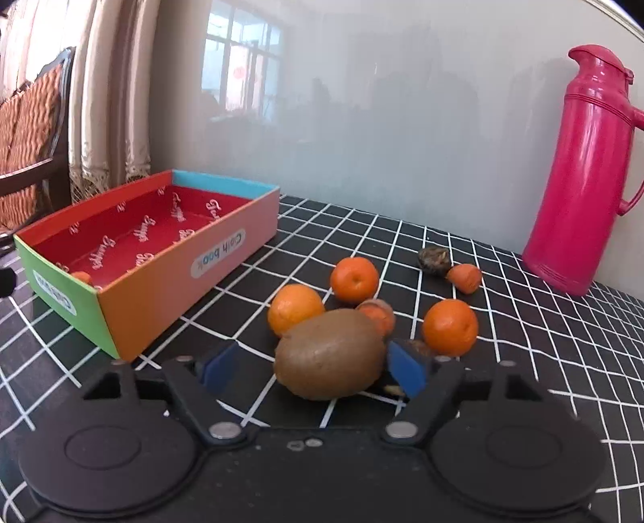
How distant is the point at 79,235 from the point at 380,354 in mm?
309

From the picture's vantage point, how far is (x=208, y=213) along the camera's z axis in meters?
0.368

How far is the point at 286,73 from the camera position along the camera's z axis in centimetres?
44.7

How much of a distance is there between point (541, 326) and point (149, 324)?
1.183 feet

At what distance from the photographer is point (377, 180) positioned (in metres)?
0.484

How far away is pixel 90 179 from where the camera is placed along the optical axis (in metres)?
0.485

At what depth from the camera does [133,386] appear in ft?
0.228

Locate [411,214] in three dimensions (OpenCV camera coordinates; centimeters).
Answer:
(16.3, -10.2, 48.8)

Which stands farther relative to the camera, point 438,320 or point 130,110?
point 130,110

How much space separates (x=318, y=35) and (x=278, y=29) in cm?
8.2

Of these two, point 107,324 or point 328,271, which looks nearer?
point 107,324

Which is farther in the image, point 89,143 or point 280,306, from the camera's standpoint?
point 89,143

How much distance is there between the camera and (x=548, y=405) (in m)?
0.054

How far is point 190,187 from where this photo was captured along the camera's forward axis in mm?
362

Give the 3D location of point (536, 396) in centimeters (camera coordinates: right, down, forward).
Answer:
(6.4, 3.5, 6.4)

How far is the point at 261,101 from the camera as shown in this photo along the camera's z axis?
0.484 m

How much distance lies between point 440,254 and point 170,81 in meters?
0.655

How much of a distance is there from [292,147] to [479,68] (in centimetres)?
36.0

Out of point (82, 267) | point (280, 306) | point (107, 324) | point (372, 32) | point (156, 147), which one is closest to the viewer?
point (107, 324)

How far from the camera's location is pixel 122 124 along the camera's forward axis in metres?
0.498

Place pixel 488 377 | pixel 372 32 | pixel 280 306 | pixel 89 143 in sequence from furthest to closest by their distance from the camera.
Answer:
pixel 89 143, pixel 372 32, pixel 280 306, pixel 488 377

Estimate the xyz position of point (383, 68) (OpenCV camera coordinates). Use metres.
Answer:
(0.110, -0.336, 0.395)

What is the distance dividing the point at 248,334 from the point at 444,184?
1.321ft
